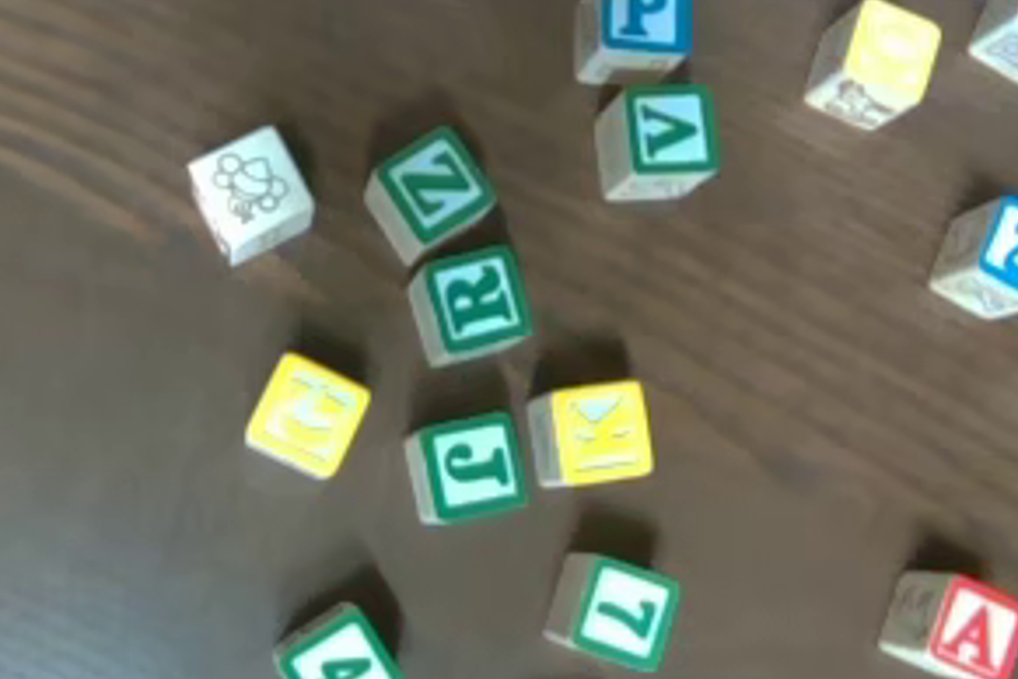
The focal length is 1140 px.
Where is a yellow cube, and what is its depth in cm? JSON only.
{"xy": [313, 404], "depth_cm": 35.1}
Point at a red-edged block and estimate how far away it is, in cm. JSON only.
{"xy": [953, 635], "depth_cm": 36.8}
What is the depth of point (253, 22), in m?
0.393
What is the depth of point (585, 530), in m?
0.388
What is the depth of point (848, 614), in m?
0.395
